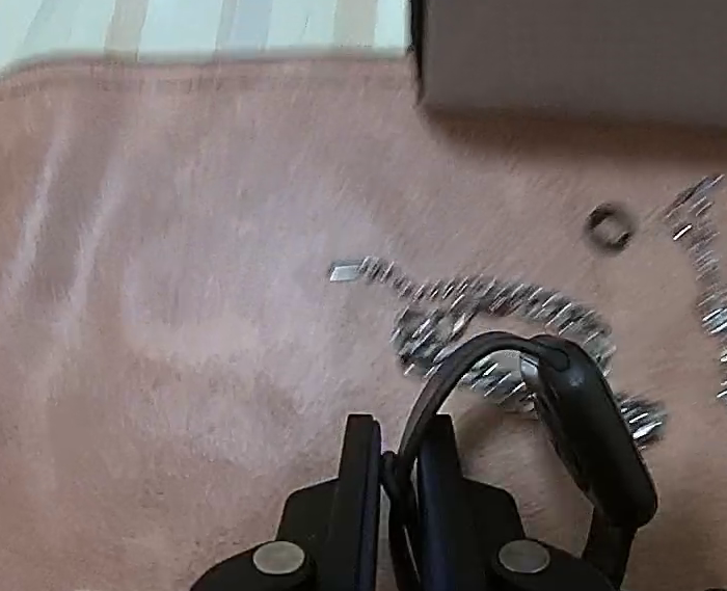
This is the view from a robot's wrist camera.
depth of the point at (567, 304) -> 168 mm
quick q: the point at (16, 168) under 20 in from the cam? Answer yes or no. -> yes
